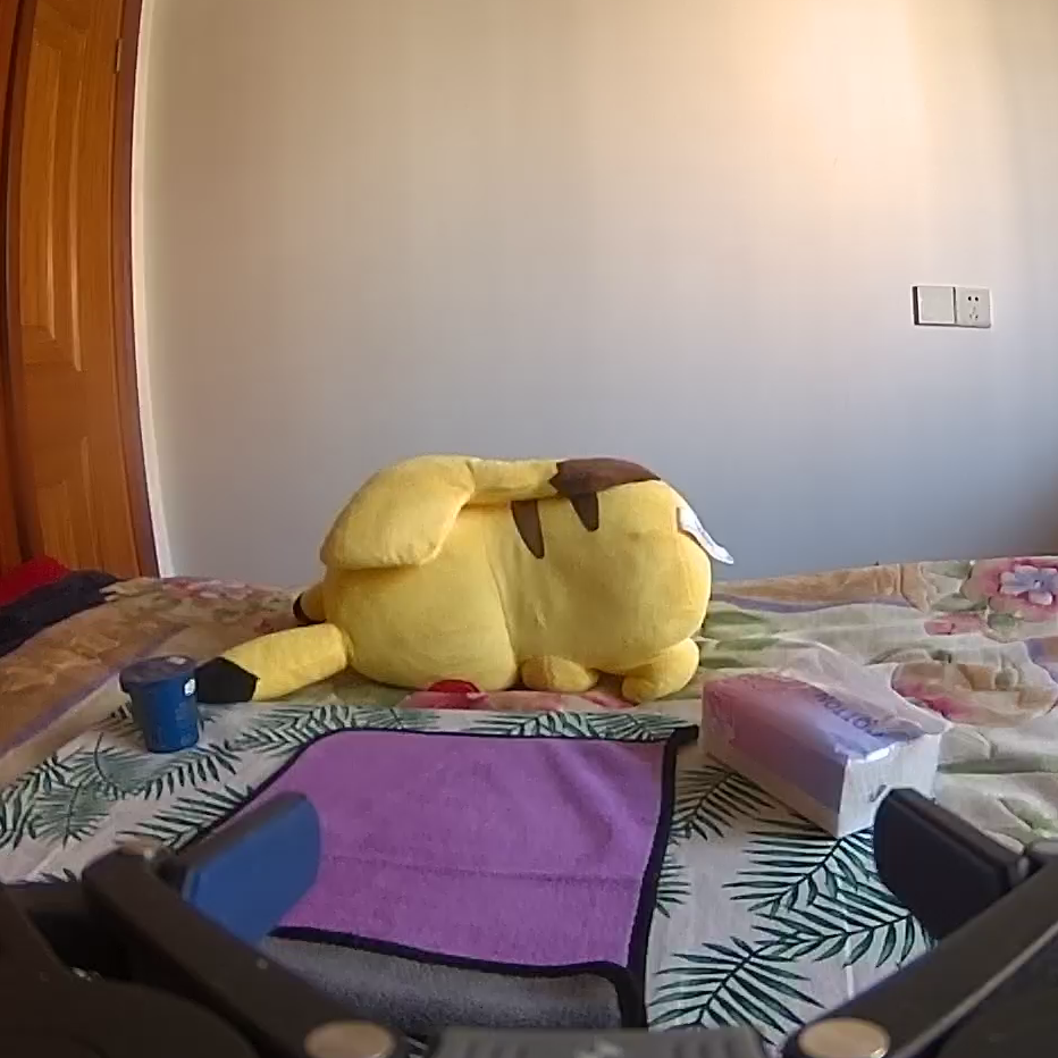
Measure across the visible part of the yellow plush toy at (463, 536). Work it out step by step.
True size ≈ 21.5 cm
Edges: (463, 458), (463, 680)
Size in pixels = 680 - 458 = 222 px
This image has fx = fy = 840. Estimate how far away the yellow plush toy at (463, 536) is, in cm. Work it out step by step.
Distance from the camera = focal length * true size / size in pixels = 840 * 21.5 / 222 = 81.4 cm
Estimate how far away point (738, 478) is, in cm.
175.1
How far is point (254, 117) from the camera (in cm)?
166.8
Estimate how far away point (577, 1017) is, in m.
0.315
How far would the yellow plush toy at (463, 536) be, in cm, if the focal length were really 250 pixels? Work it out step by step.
Distance from the camera = focal length * true size / size in pixels = 250 * 21.5 / 222 = 24.2 cm
